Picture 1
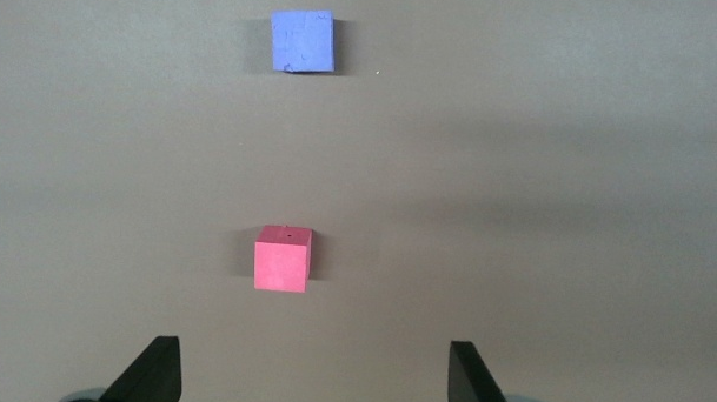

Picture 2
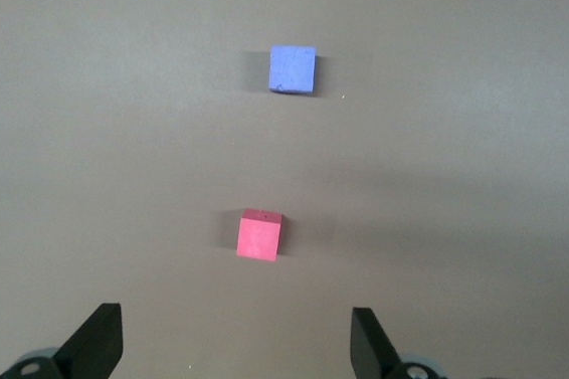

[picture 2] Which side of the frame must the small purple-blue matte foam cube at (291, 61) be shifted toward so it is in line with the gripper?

Left.

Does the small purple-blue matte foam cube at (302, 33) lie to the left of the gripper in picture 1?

Yes.

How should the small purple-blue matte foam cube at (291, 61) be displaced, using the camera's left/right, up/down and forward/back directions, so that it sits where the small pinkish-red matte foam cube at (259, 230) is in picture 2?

0.043 m to the left; 0.238 m down; 0.043 m forward.

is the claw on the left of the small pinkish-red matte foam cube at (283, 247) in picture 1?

No.

